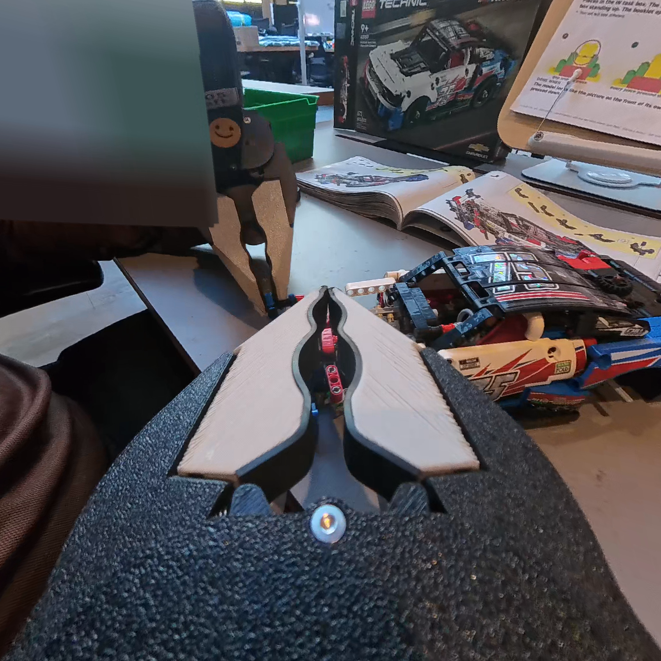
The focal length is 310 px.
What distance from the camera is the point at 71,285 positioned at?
357mm

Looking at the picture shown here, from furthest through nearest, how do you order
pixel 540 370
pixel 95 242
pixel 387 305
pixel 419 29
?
pixel 419 29 → pixel 95 242 → pixel 387 305 → pixel 540 370

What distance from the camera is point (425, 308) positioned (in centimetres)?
20.3

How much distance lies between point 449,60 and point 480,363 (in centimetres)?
67.5

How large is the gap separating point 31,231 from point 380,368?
40.0 centimetres

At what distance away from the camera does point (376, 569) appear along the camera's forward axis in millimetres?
47

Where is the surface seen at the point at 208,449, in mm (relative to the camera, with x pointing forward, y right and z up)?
(68, -26, -26)

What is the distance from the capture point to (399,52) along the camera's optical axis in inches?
25.09

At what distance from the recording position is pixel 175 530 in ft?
0.180

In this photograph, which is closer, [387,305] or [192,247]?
[387,305]

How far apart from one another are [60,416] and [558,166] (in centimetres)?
79.9

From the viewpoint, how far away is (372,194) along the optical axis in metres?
0.401

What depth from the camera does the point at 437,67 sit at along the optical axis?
599 millimetres

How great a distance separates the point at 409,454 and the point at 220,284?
0.938ft

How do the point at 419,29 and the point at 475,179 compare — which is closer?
the point at 475,179

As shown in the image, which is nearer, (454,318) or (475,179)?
(454,318)

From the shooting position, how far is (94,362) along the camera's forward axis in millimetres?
350

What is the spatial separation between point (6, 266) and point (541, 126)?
713mm

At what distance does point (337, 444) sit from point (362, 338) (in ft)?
0.366

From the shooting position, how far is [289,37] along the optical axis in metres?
2.976

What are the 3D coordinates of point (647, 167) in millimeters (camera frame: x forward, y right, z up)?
(394, 405, 207)

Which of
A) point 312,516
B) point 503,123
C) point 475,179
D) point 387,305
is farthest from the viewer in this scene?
point 503,123

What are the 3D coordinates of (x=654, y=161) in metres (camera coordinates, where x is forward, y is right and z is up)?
(0.382, 0.402, 0.208)
